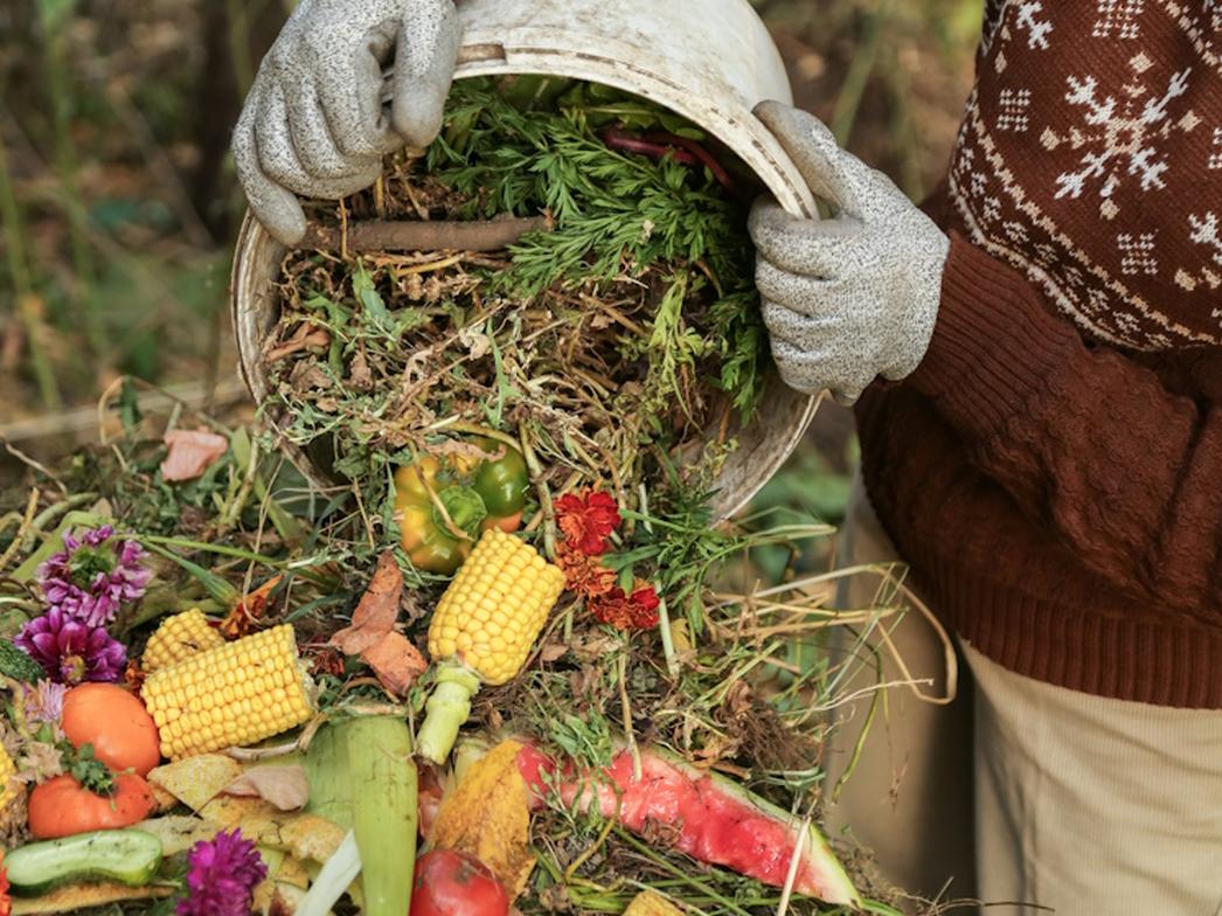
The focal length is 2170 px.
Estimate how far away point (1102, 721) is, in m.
1.144
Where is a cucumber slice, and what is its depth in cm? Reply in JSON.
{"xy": [84, 861], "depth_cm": 91.5}
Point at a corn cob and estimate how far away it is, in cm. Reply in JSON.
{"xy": [485, 630], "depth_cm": 97.7}
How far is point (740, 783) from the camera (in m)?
1.016
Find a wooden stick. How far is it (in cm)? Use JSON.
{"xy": [428, 236], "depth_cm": 102.9}
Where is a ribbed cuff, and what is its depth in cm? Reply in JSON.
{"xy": [990, 344], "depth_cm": 102.0}
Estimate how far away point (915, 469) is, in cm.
116.3
